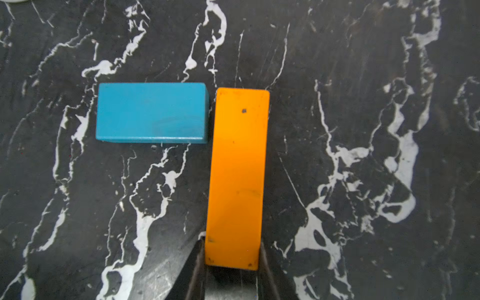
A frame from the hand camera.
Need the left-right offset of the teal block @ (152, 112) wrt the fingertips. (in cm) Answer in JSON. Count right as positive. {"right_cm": -4.4}
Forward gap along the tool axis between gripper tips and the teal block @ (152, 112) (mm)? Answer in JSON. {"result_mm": 25}
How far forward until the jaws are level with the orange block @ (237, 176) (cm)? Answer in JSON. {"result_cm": 0.5}
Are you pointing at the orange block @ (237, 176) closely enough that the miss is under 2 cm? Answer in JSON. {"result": false}
